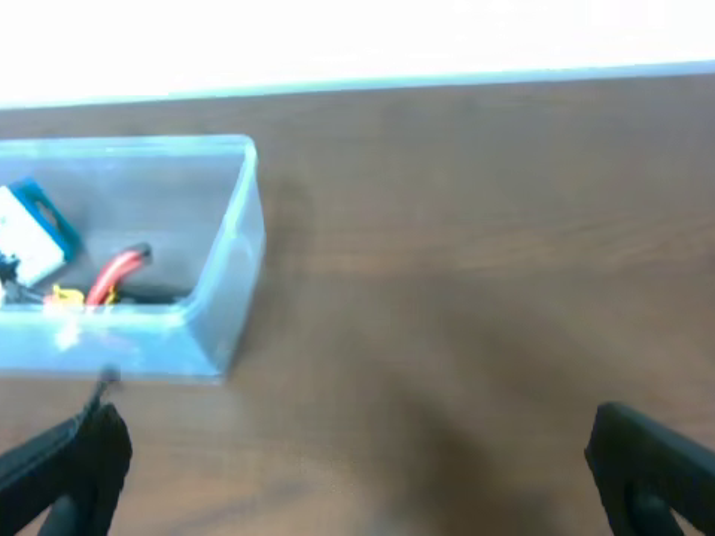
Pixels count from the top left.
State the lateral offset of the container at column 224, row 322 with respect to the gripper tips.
0.101 m left
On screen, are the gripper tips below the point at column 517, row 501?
no
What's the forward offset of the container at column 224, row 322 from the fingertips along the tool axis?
0.245 m
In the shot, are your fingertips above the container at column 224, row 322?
no
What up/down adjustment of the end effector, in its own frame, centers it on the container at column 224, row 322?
0.121 m down
